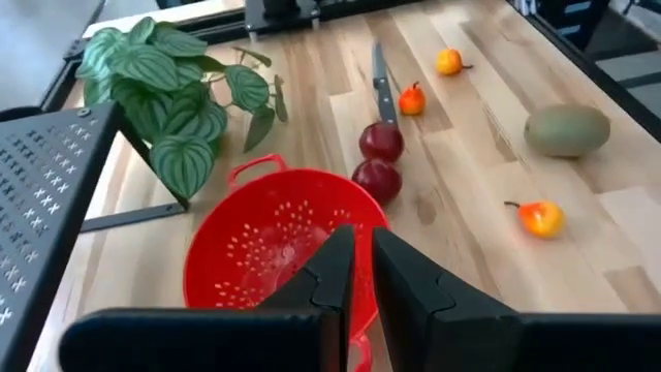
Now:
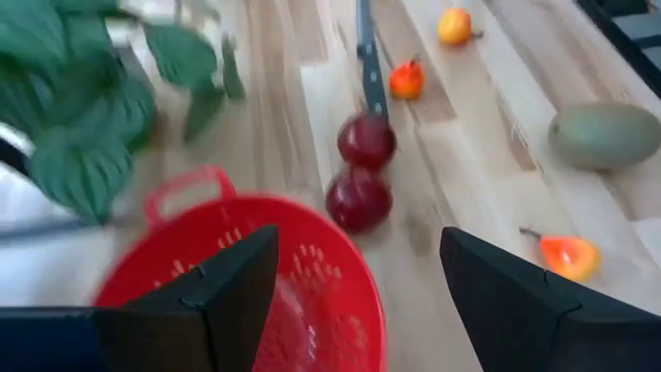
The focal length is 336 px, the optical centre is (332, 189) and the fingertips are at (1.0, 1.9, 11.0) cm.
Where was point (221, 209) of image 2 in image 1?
[281, 178]
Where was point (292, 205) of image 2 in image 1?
[331, 174]
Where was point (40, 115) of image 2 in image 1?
[157, 127]
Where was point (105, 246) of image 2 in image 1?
[188, 224]
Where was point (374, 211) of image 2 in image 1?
[388, 188]
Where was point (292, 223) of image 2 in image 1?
[330, 189]
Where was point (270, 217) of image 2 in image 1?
[314, 185]
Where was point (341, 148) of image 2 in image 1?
[361, 146]
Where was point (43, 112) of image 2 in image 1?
[159, 125]
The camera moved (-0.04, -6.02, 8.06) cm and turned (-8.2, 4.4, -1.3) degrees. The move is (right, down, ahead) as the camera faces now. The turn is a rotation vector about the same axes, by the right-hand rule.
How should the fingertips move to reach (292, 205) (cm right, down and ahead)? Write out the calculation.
Match in image 1: (331, 174)
Lens distortion: small
Without the rotation = (331, 174) rotated by (8.2, -4.4, 1.3) degrees = (306, 125)
Disparity in y = 125 − 205 = -80 px
Pixels from centre = 125 − 189 = -64 px
Depth = (focal length × move down − pixels from centre × move ahead) / disparity = (336 × (-6.02) − (-64) × 8.06) / (-80) = (-2022.72 − (-515.84)) / (-80) = -1506.88 / (-80) = 18.8 cm
Right of the camera = (x − centre x) × depth / focal length = (292 − 332) × 18.8 / 336 = -2.2 cm
Down from the camera = (y − centre y) × depth / focal length = (205 − 189) × 18.8 / 336 = 0.9 cm
From the fingertips = (right, down, depth) − fingertips = (-2.2, 0.9, 18.8) − (1.0, 1.9, 11.0) = (-3.2, -1.0, 7.8) cm
If I closed now, would that point be between the fingertips? no
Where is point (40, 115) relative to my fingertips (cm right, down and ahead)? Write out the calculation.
Match in image 1: (157, 127)
Lens distortion: small
Without the rotation = (157, 127) rotated by (8.2, -4.4, 1.3) degrees = (117, 67)
Disparity in x = 117 − 40 = 77 px
Pixels from centre = 117 − 332 = -215 px
Depth = (focal length × move right − pixels from centre × move ahead) / disparity = (336 × (-0.04) − (-215) × 8.06) / 77 = (-13.44 − (-1732.9)) / 77 = 1719.46 / 77 = 22.3 cm
Right of the camera ≈ -19.7 cm
Down from the camera ≈ -5.0 cm
From the fingertips = (right, down, depth) − fingertips = (-19.7, -5.0, 22.3) − (1.0, 1.9, 11.0) = (-20.7, -6.9, 11.3) cm
If I closed now, would that point be between the fingertips? no
